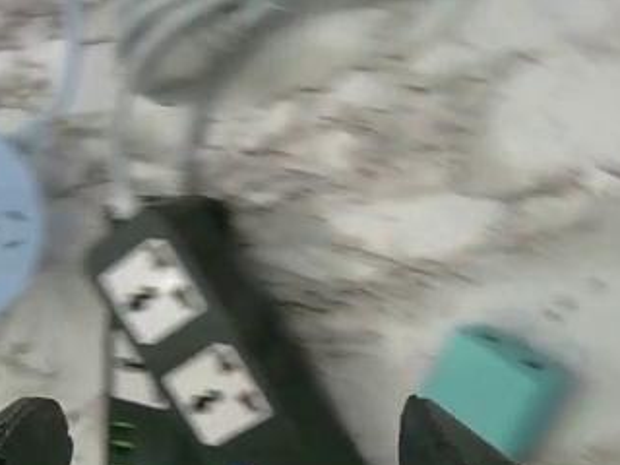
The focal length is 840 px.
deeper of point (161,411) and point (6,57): Point (6,57)
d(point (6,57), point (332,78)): 22.6 cm
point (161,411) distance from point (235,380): 6.6 cm
